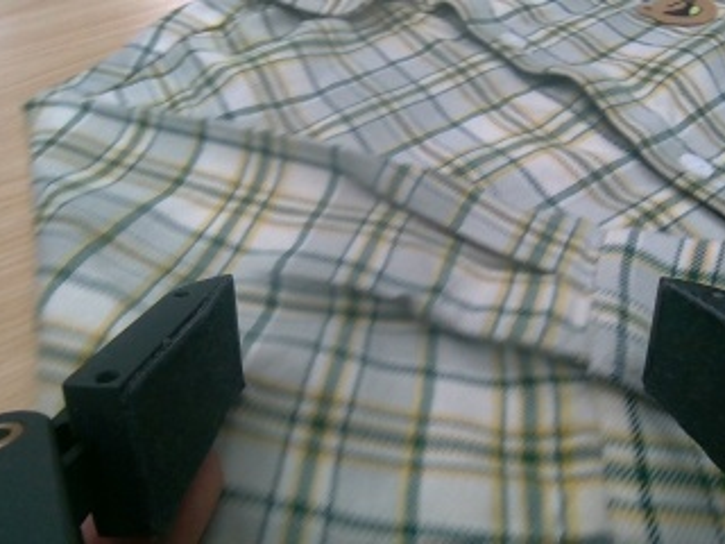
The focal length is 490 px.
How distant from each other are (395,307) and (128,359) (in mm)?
67

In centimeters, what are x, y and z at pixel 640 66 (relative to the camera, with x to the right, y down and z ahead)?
(10.6, -7.8, 17.9)

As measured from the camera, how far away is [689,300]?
0.250 feet

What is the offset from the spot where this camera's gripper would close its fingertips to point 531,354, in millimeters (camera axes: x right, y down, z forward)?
(22, 12, 0)

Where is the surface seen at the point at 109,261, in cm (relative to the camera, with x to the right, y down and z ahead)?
(-6.7, -0.3, 13.5)

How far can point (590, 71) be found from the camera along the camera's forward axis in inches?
6.87

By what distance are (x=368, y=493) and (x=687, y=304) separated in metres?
0.067

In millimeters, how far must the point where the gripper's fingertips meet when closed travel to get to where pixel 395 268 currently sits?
20

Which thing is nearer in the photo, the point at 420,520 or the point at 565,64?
the point at 420,520

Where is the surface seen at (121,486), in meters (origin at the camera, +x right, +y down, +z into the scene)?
(-0.031, 0.028, 0.066)

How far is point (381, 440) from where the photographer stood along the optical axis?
102 mm

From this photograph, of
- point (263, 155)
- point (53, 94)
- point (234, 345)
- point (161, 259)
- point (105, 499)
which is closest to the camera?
point (105, 499)

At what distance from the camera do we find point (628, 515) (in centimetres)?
9.4

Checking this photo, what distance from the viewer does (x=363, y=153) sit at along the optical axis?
164 mm

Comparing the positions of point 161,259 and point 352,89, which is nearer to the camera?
point 161,259

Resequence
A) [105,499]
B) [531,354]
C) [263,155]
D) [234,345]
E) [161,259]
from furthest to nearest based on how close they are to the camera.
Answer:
[263,155]
[161,259]
[531,354]
[234,345]
[105,499]

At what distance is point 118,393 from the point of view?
0.063 m

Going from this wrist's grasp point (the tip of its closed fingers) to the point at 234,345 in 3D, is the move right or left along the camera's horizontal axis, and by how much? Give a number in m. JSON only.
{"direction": "left", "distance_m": 0.041}

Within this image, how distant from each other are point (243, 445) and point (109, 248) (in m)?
0.072

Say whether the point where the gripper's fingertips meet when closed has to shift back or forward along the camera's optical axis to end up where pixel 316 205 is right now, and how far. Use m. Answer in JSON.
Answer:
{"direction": "forward", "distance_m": 0.038}

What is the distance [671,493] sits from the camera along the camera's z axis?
0.313ft

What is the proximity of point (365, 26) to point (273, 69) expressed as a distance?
1.81 inches

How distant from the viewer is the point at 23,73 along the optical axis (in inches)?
8.10

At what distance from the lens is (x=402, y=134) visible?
0.168 m

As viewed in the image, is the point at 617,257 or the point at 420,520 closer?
the point at 420,520

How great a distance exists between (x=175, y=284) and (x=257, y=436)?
0.150ft

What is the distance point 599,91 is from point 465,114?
0.154 feet
